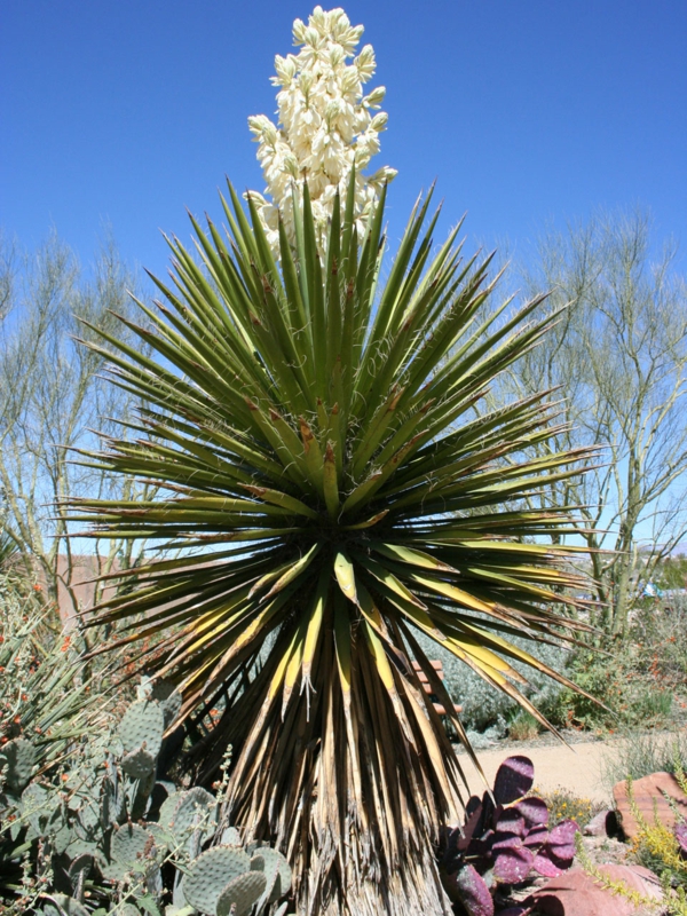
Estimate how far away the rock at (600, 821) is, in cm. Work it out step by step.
Edge pixels: (583, 828), (618, 828)
True span ≈ 25.1 cm
Span in pixels = 618 - 583 = 35 px
Focal length ≈ 690 px
Depth = focal length · true span / span in pixels = 690 · 25.1 / 35 = 494.8 cm
